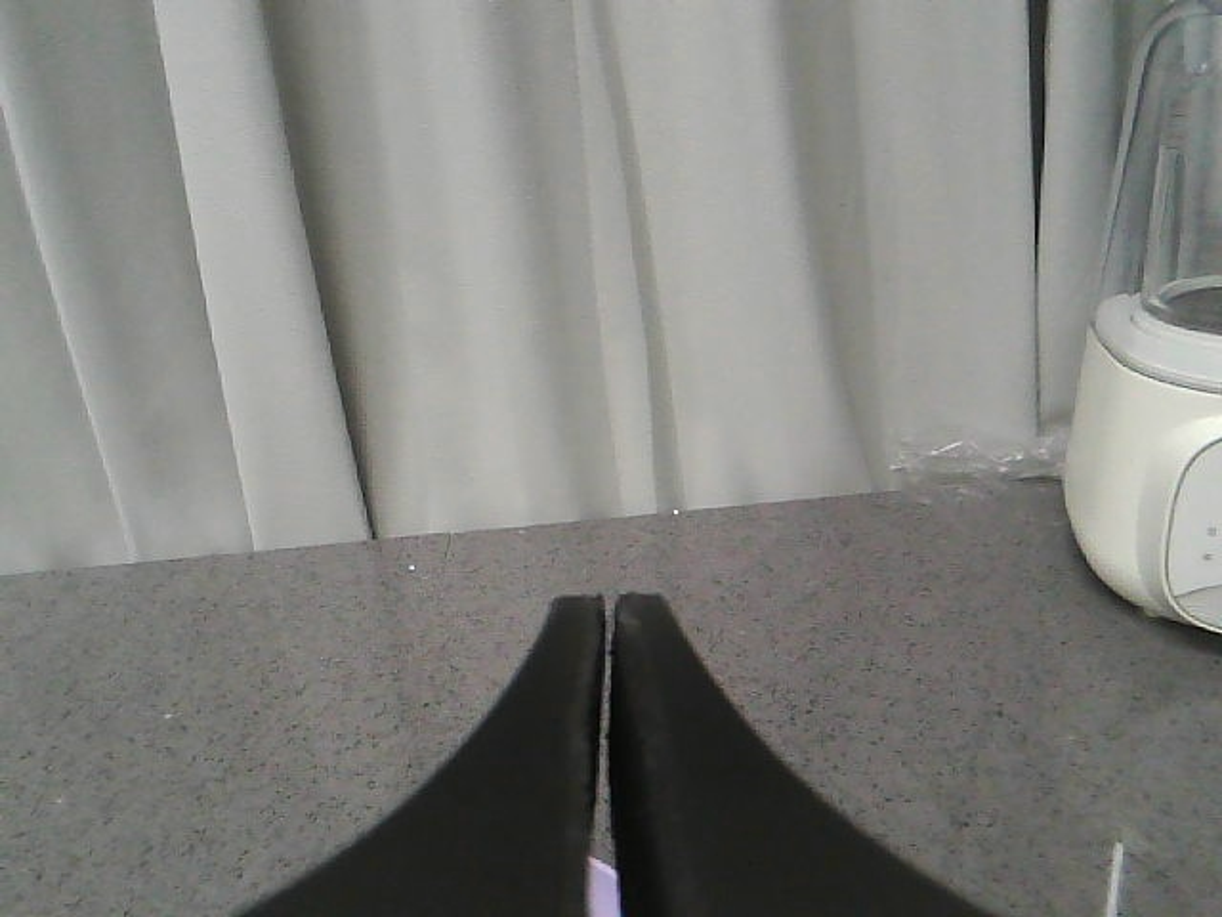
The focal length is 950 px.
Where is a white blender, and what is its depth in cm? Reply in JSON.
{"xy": [1142, 463], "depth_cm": 55.6}
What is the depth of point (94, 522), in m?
0.776
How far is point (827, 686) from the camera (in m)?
0.573
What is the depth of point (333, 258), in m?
0.710
